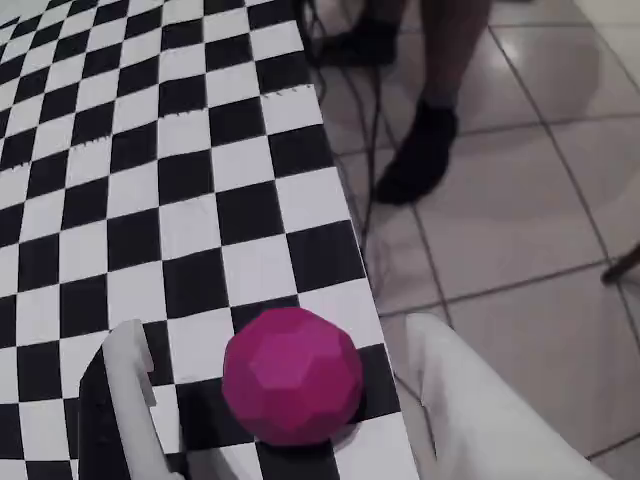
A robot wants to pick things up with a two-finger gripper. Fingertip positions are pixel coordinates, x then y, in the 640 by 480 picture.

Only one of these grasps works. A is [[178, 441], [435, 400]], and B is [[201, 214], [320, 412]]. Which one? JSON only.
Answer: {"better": "A", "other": "finger_hits_object"}

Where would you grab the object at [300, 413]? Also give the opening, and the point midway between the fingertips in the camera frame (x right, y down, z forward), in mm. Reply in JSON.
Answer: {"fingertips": [[202, 431], [394, 341]], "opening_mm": 56, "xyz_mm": [-16, 39, 135]}

